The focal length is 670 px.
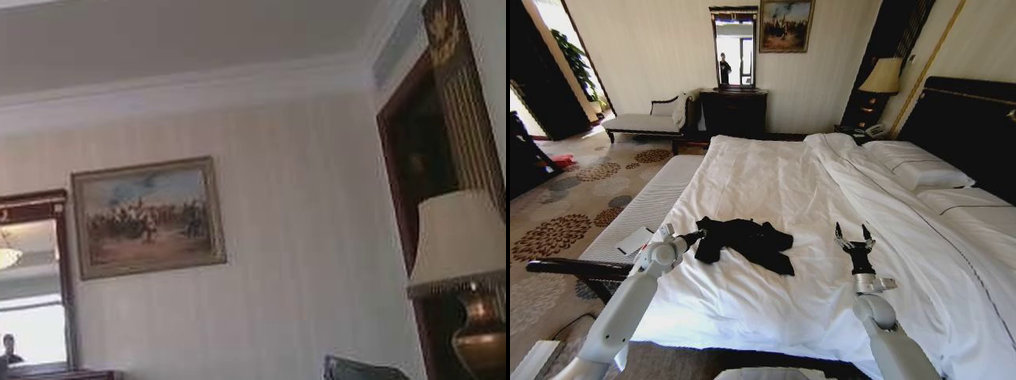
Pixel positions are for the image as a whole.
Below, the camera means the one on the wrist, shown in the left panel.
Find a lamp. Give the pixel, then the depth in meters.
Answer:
(475, 272), 2.230 meters

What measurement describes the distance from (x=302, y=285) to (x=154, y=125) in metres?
1.205

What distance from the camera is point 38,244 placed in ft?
11.416

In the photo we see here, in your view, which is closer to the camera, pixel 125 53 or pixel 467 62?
pixel 467 62

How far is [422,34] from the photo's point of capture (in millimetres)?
3209

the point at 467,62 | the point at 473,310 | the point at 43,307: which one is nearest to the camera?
the point at 473,310

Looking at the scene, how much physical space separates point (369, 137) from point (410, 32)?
0.710 m

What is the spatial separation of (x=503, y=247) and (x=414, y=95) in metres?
1.289

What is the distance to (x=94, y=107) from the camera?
3.761 metres

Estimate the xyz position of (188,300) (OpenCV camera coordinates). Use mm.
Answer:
(-348, 588, 3524)

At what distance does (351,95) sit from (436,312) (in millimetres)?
1271

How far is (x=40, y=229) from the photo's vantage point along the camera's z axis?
11.493ft

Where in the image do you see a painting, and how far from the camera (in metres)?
(147, 217), 3.617 metres

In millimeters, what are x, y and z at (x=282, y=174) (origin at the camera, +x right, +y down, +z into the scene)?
(145, -83, 3766)

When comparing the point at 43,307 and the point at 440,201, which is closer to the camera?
the point at 440,201

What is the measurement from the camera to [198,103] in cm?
383.4

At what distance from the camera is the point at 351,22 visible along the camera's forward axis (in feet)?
11.896

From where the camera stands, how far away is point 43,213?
3.520m

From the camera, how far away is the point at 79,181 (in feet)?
11.905

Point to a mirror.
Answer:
[9, 304]
